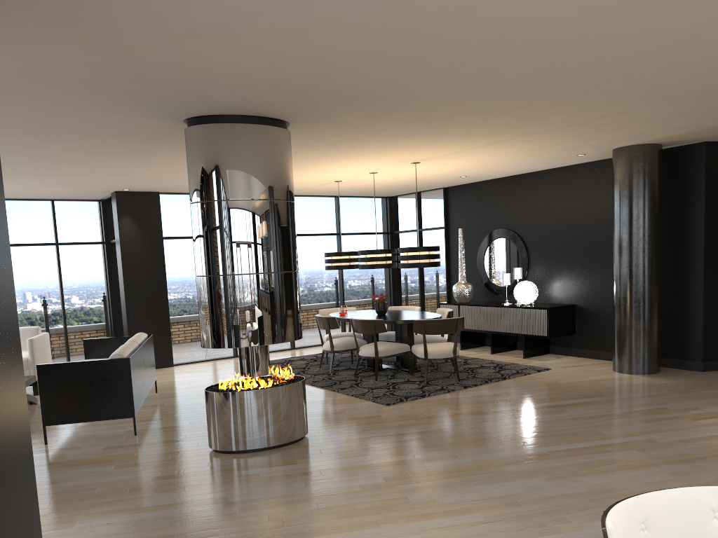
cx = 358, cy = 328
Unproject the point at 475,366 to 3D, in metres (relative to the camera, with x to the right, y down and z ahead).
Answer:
(1.60, 0.53, 8.48)

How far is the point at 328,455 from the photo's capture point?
4.99m

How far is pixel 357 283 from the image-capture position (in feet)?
38.8

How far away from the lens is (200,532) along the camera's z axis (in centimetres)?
366

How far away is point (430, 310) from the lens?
1148 centimetres

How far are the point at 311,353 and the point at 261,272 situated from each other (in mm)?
5573

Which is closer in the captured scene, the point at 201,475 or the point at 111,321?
the point at 201,475

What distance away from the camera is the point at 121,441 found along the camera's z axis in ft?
18.7

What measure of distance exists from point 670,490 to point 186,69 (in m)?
3.35

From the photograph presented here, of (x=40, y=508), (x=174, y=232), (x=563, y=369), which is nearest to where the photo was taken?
(x=40, y=508)

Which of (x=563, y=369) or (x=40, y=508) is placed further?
(x=563, y=369)

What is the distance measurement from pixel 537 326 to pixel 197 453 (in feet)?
17.6

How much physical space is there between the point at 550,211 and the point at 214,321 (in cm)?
593

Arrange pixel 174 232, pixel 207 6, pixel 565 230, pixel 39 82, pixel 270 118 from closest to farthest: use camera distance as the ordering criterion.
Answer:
pixel 207 6 → pixel 39 82 → pixel 270 118 → pixel 565 230 → pixel 174 232

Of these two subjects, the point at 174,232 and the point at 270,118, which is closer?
the point at 270,118

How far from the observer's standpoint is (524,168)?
29.1 feet

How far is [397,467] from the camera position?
4.63 metres

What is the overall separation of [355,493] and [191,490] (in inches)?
46.2

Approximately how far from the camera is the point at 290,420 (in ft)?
17.4

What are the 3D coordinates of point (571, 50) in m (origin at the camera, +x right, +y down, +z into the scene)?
(1.26, -1.65, 3.68)

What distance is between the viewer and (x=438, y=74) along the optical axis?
159 inches

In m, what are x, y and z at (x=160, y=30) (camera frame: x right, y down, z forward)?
(-0.98, -1.47, 3.06)

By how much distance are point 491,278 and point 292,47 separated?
7.26 meters
